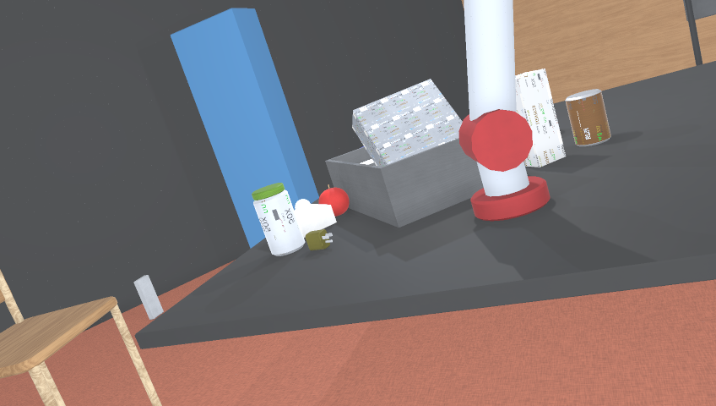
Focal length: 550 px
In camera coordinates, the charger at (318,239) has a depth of 106cm.
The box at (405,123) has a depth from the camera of 120cm.
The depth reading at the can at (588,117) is 117cm.
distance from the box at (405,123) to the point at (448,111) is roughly 10cm
